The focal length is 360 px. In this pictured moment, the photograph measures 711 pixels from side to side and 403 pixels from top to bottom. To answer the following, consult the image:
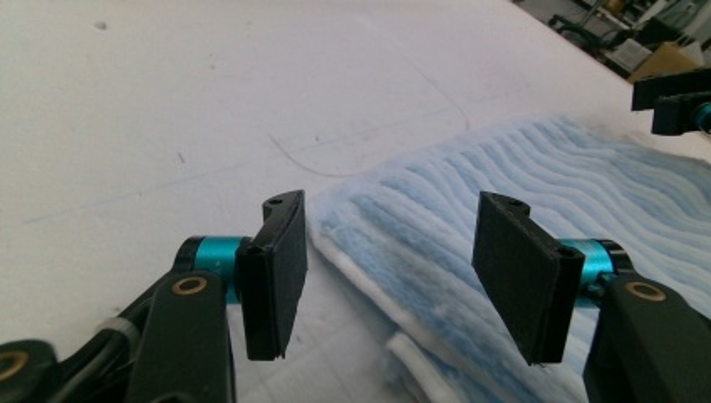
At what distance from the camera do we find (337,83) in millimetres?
225

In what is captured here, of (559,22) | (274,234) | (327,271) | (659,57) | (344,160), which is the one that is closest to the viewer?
(274,234)

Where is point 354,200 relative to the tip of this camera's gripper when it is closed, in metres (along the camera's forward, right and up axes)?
(0.049, -0.010, 0.006)

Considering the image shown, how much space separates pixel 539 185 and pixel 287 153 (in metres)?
0.152

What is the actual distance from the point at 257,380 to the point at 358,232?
0.066m

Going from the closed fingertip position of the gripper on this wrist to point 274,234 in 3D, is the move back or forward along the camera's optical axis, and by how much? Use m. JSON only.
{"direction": "back", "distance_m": 0.036}

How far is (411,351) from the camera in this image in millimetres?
122

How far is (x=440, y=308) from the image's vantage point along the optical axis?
0.118 meters

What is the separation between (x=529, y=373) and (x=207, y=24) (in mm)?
240

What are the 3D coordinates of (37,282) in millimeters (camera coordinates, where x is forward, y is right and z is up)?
(104, -91, -24)

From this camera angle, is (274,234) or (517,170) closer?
(274,234)

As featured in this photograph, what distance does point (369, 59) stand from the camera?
10.19 inches

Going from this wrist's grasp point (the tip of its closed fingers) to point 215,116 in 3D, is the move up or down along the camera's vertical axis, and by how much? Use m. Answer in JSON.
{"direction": "up", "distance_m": 0.046}

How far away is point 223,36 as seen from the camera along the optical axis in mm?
217

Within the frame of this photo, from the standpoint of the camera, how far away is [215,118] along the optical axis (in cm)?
17.0

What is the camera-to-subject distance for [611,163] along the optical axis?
26.0cm

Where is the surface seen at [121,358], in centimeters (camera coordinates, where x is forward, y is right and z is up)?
(6.1, -3.9, -2.7)

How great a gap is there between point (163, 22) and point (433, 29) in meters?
0.235

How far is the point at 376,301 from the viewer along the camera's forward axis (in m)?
0.133

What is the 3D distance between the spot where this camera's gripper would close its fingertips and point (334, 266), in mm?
38

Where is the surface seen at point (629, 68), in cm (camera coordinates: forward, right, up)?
(268.8, 205.7, 98.5)

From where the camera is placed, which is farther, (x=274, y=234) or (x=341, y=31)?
(x=341, y=31)

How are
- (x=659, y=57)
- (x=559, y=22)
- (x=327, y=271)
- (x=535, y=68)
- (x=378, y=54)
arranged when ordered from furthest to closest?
(x=559, y=22) → (x=659, y=57) → (x=535, y=68) → (x=378, y=54) → (x=327, y=271)

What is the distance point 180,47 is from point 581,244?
208 millimetres

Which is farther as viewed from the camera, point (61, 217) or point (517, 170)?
point (517, 170)

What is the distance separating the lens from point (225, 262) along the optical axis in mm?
77

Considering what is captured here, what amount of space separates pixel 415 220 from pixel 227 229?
74mm
